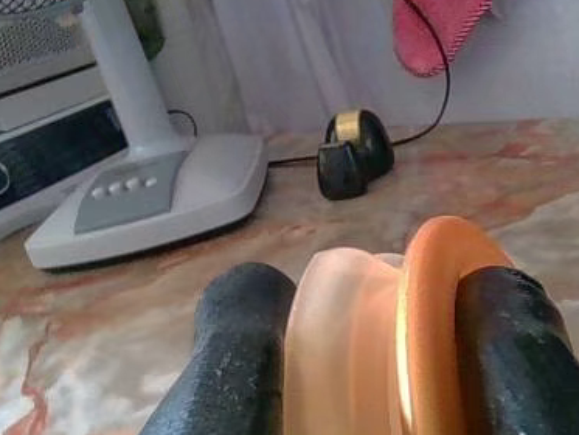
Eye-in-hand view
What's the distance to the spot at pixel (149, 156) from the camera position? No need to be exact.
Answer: about 68cm
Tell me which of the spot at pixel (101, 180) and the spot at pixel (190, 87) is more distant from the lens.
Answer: the spot at pixel (190, 87)
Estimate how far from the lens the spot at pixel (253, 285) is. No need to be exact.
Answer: about 10cm
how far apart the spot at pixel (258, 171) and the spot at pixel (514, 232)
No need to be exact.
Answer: about 29cm
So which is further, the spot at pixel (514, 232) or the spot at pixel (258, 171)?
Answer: the spot at pixel (258, 171)
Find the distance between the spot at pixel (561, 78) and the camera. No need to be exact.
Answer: about 70cm
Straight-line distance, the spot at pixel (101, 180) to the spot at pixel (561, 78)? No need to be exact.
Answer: about 51cm
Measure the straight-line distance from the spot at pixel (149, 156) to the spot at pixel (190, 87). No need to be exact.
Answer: about 30cm
